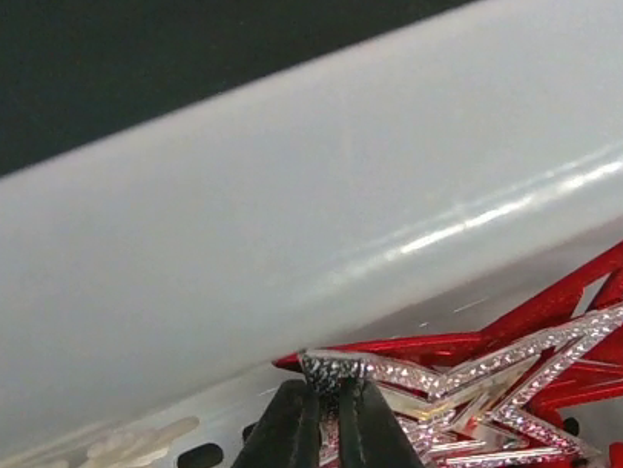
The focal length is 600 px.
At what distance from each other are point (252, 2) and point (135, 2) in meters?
0.027

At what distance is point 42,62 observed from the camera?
0.454ft

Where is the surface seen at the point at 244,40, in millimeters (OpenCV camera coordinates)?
(-16, -45, 140)

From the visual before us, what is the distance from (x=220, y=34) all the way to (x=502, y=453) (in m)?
0.117

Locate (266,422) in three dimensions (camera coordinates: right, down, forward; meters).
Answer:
(-0.006, 0.024, 0.077)

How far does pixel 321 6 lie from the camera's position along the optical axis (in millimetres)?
140

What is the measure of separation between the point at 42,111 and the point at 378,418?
4.21 inches

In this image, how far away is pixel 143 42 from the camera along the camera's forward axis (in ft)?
0.455

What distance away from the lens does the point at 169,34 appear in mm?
139

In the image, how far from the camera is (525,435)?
0.139 meters

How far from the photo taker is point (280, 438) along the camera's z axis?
0.239 ft

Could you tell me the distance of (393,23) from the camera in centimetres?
14.1

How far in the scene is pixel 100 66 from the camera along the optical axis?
0.455 ft

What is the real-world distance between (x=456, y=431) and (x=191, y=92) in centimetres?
9.7

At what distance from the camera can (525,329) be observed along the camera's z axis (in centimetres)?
12.1

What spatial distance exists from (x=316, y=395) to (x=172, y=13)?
9.5cm

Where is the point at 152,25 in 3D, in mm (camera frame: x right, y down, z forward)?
(-37, -48, 138)
